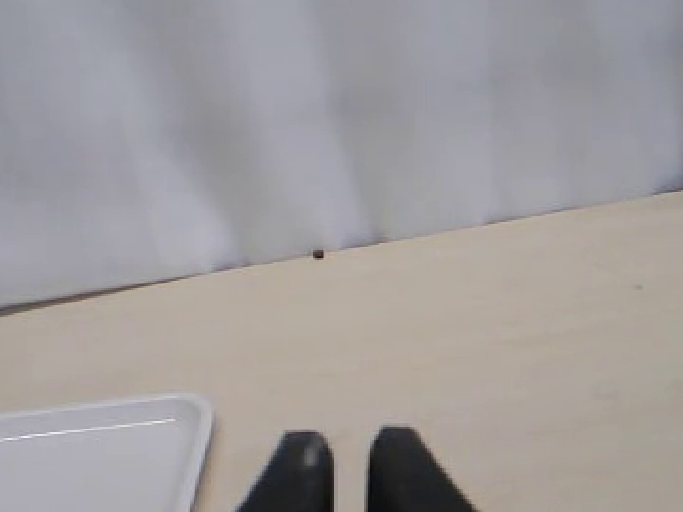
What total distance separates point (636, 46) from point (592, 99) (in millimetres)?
44

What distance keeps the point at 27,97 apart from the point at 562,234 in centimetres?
37.8

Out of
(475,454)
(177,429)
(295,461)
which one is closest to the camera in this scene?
(295,461)

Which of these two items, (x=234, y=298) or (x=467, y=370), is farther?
(x=234, y=298)

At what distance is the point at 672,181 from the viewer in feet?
2.286

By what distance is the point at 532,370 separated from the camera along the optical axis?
52.0cm

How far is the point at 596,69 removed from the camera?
0.649 m

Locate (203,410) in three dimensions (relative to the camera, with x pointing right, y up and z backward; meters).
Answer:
(-0.076, -0.086, -0.514)

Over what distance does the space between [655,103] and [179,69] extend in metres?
0.330

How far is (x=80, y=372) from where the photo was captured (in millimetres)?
595

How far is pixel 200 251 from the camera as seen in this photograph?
0.687 metres

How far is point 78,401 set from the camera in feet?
1.853

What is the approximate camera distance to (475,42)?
63.2 centimetres

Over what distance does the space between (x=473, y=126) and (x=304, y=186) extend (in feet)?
0.413

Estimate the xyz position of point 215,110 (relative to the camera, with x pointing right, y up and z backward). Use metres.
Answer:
(-0.086, 0.099, -0.637)

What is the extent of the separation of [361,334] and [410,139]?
0.511ft

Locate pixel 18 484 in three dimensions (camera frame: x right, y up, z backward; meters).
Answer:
(-0.173, -0.122, -0.494)

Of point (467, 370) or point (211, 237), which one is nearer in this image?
point (467, 370)

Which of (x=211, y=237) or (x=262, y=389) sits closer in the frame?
(x=262, y=389)

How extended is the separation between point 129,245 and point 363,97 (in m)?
0.200

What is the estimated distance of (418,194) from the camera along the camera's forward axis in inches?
26.85

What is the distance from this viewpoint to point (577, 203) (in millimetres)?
699

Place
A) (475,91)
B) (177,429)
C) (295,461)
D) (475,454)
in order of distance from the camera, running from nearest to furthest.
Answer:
(295,461)
(475,454)
(177,429)
(475,91)
